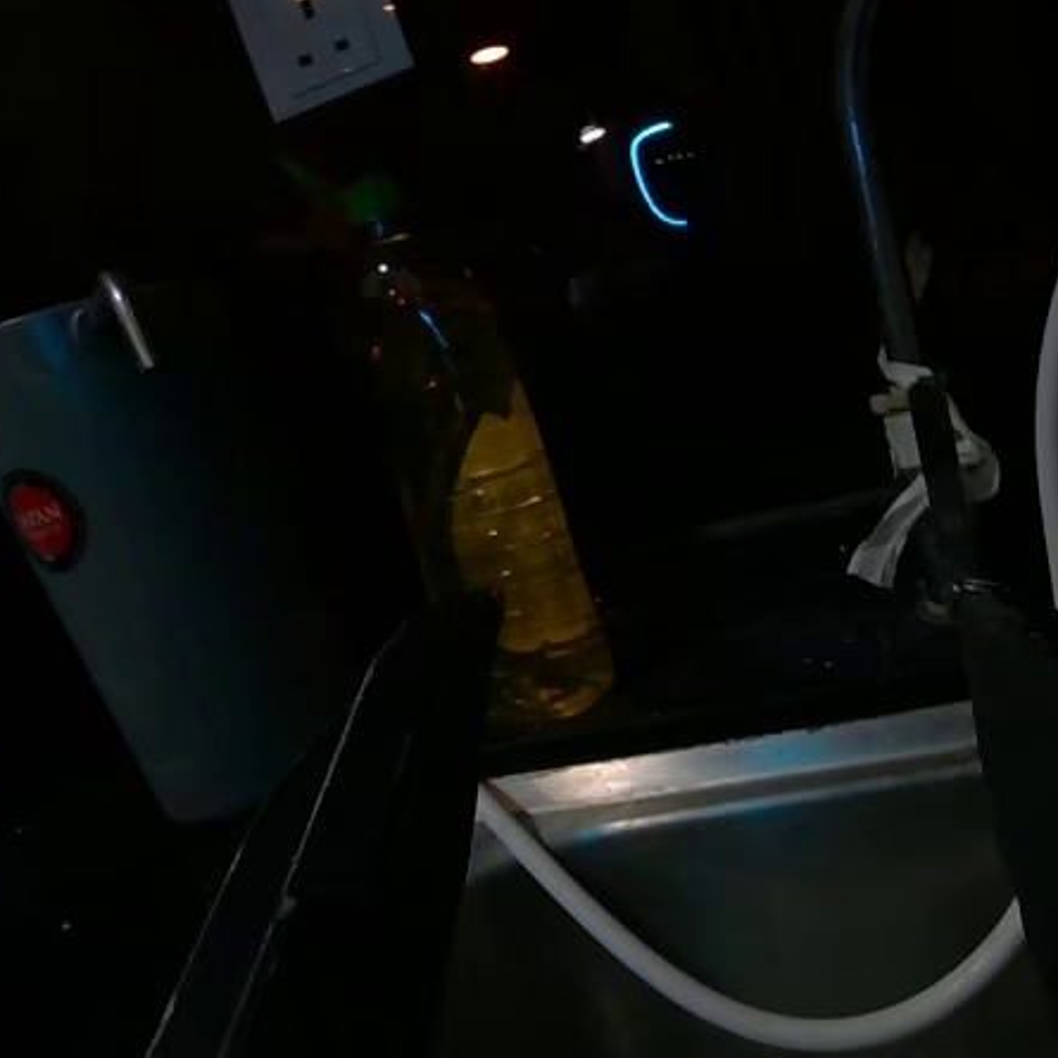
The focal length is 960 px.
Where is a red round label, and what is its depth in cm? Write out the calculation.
Pixel: (43, 517)
Opposite edges: (19, 480), (70, 558)
Span in the image = sqrt((70 - 19)^2 + (558 - 480)^2) = 93 px
Actual span ≈ 4.0 cm
Depth = focal length * actual span / span in the image = 960 * 4.0 / 93 = 41.3 cm
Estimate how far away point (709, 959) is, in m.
0.401
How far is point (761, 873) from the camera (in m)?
0.397
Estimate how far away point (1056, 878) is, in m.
0.079
